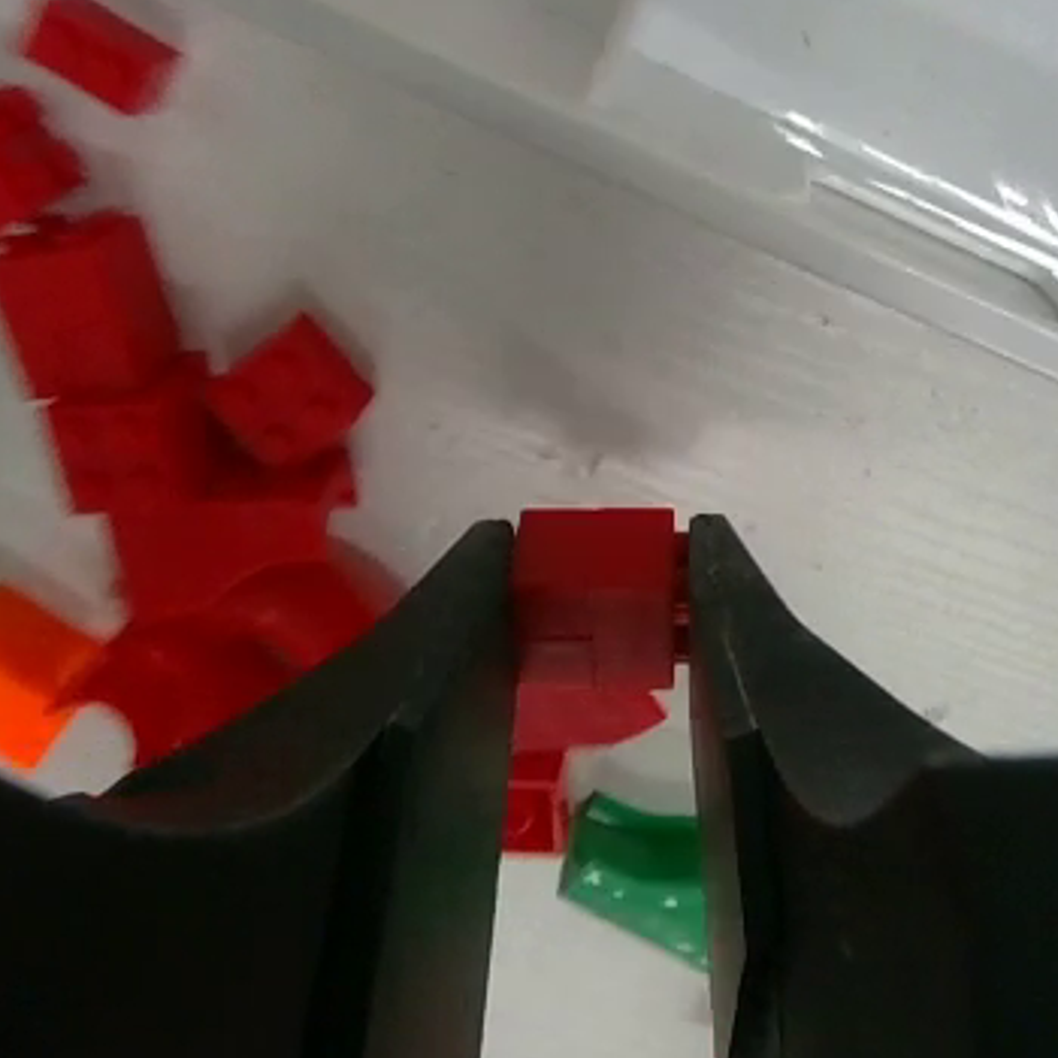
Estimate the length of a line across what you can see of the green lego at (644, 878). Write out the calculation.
Actual size ≈ 1.8 cm
Edges: (631, 933), (660, 818)
Apparent size = √((660 - 631)² + (933 - 818)²) = 119 px
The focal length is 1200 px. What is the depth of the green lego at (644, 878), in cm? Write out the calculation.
Distance = focal length · actual size / apparent size = 1200 · 1.8 / 119 = 18.2 cm
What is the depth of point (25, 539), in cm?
18.5
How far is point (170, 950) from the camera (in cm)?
4.9
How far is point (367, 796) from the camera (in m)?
0.070
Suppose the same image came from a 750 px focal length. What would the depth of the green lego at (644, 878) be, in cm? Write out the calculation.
Distance = focal length · actual size / apparent size = 750 · 1.8 / 119 = 11.3 cm
